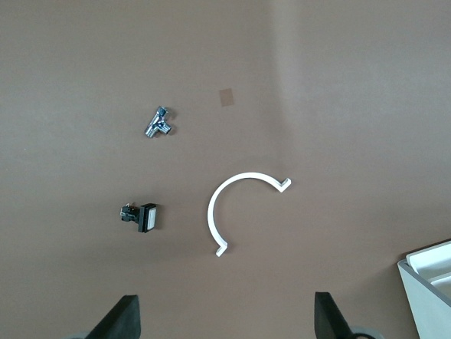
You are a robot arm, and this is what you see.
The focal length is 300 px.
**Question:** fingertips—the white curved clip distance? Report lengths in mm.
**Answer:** 400 millimeters

